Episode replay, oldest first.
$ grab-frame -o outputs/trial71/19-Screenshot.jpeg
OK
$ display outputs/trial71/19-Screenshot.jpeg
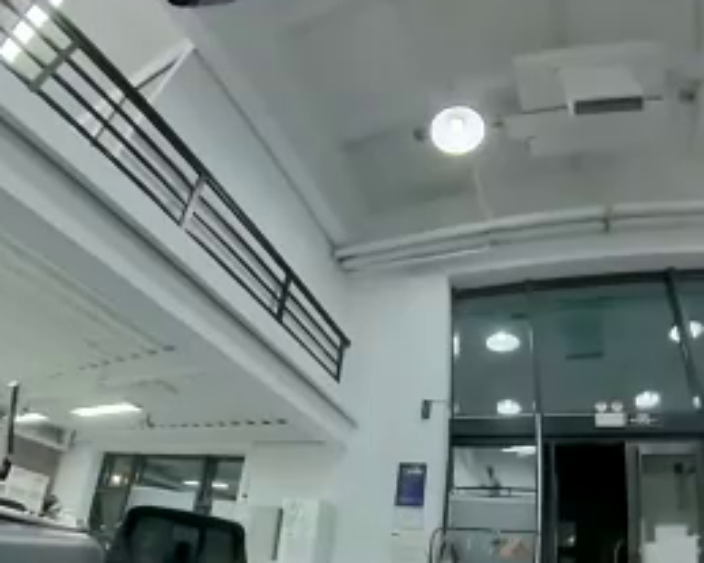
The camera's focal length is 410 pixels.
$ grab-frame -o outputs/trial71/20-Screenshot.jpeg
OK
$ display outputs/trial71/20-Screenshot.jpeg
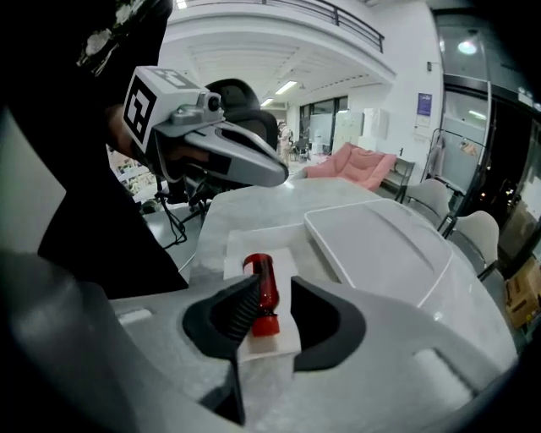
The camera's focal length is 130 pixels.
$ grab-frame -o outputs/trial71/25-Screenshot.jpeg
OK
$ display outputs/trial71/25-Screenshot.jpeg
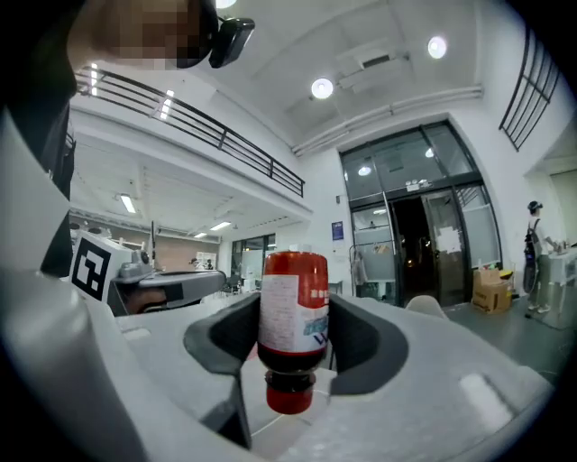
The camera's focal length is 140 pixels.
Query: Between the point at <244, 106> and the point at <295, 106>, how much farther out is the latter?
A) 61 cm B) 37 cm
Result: A
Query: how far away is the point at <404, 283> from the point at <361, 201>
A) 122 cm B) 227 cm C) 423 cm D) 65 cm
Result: B
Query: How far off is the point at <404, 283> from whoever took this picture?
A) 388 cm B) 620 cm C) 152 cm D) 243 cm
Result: D
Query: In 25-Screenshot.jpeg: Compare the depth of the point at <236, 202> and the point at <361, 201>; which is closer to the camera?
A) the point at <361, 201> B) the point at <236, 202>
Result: B
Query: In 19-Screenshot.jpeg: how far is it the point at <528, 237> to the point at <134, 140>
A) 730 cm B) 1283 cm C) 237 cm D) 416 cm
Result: D
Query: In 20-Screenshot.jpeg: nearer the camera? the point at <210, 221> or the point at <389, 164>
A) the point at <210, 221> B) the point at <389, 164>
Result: A
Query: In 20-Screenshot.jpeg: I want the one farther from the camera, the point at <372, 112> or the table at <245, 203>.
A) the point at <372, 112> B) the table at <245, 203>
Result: A
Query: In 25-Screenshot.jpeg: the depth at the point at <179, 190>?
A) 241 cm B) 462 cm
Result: A
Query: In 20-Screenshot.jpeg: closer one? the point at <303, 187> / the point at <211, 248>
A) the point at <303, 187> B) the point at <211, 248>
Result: B
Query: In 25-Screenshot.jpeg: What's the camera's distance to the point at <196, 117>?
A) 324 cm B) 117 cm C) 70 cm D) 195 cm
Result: D
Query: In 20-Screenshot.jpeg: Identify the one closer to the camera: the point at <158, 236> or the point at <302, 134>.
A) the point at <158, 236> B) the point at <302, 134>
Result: A
